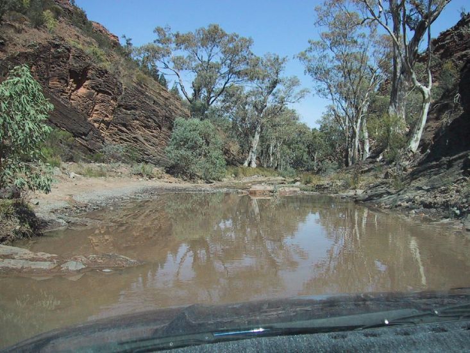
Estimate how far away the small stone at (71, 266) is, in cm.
475.0
